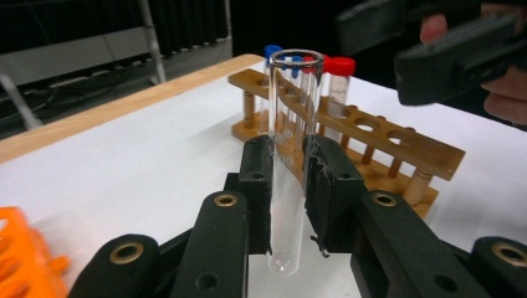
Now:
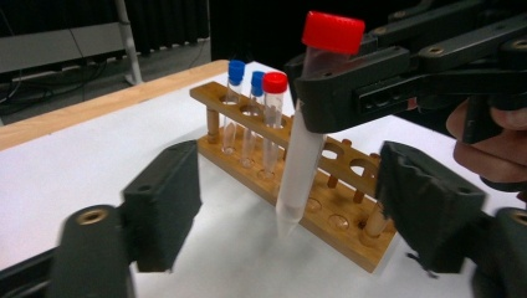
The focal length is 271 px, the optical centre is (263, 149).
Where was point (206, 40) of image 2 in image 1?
[227, 39]
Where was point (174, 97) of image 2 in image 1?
[208, 88]
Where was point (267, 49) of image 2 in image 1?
[288, 44]
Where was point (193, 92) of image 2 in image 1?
[231, 78]
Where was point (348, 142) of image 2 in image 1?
[382, 117]
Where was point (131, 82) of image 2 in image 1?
[156, 83]
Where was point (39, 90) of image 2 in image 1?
[73, 94]
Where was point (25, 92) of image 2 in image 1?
[61, 97]
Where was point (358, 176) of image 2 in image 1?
[396, 145]
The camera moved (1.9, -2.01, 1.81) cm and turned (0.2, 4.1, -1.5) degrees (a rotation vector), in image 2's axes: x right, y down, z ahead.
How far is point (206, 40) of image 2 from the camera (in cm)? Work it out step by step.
In image 1: (227, 39)
Lens distortion: small
Without the rotation = (227, 39) rotated by (-0.2, -4.1, 1.5) degrees = (210, 38)
Shift in x = 210 - 206 = 4 px, too small to triangulate
Depth ≈ 258.2 cm
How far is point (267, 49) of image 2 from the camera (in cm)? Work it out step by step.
In image 1: (288, 44)
Lens distortion: small
Without the rotation = (288, 44) rotated by (-0.2, -4.1, 1.5) degrees = (271, 46)
Shift in x = 271 - 267 = 4 px, too small to triangulate
Depth ≈ 124.7 cm
